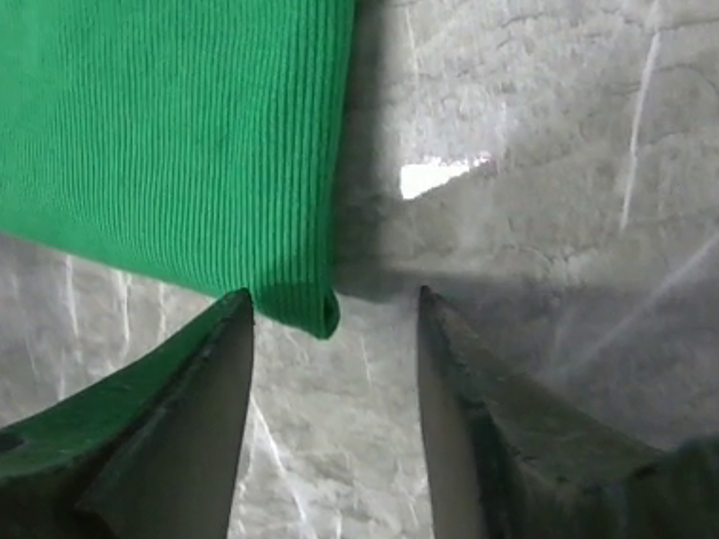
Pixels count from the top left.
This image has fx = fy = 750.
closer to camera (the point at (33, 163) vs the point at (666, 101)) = The point at (666, 101).
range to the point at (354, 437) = 0.182 metres.
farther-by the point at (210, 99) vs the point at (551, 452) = 0.075 metres.
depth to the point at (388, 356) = 0.165 metres.
